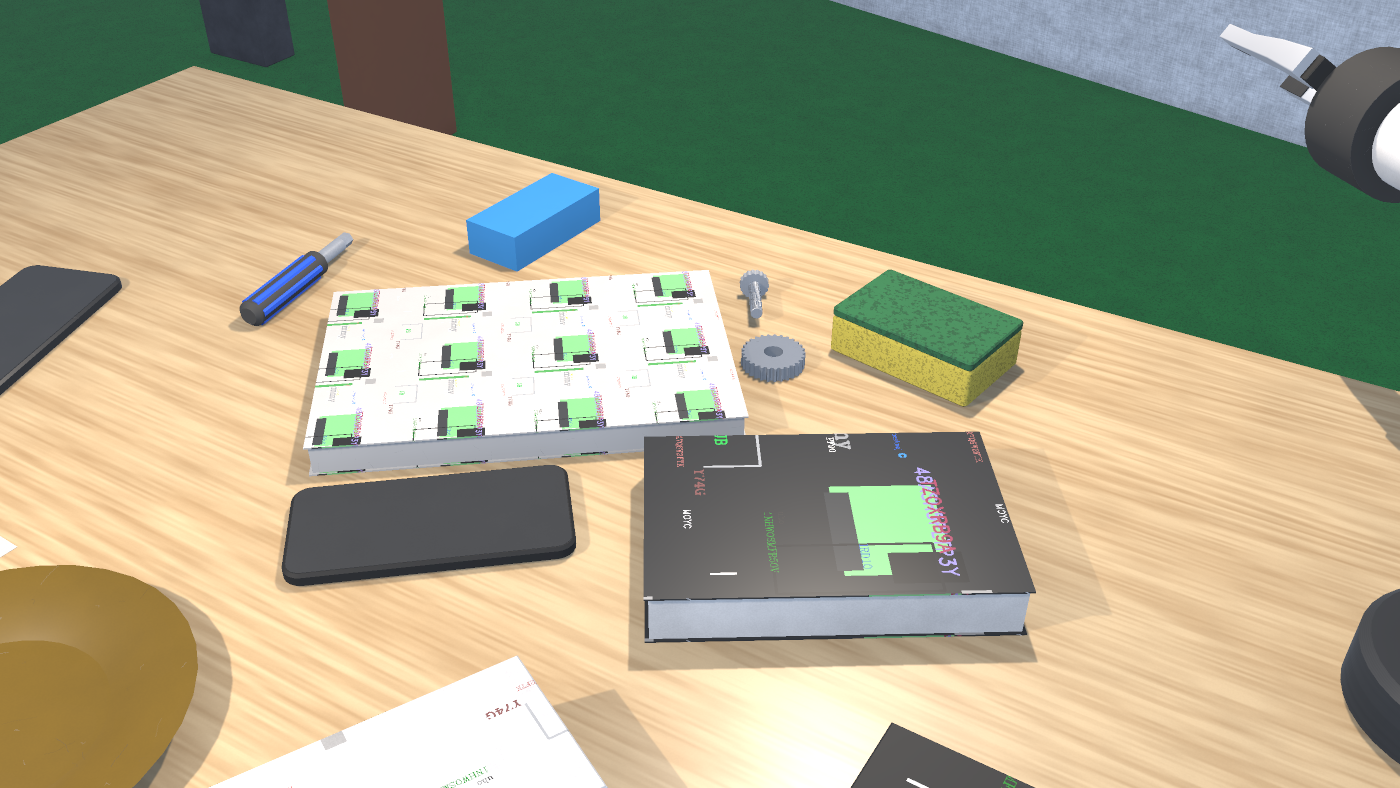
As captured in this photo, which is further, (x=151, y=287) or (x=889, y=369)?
(x=151, y=287)

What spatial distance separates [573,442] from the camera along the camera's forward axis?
0.710 metres

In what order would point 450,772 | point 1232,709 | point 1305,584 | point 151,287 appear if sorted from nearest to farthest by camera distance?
point 450,772, point 1232,709, point 1305,584, point 151,287

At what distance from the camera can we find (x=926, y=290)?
802 millimetres

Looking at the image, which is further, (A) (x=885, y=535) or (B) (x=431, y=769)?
(A) (x=885, y=535)

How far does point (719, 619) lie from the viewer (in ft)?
1.951

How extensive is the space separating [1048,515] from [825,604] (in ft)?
0.509

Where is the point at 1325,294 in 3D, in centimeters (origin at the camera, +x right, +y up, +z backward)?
(124.0, 19.7, -254.6)

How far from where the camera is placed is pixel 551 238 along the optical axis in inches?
35.46

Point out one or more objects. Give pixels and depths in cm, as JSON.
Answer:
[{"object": "gear", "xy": [773, 358], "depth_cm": 77.9}, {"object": "sponge", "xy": [926, 336], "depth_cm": 75.9}]

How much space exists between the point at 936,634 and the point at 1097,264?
2.185m

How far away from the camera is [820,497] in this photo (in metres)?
0.643

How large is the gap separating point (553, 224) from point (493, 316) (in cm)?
12.5

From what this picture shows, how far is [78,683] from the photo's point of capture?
572 mm

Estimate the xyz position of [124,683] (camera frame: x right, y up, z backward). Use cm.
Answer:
(-25.5, -12.8, -56.8)

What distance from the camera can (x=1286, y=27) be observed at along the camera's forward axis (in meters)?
3.034

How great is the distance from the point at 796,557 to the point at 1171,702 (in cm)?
17.9

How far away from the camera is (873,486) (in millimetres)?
651
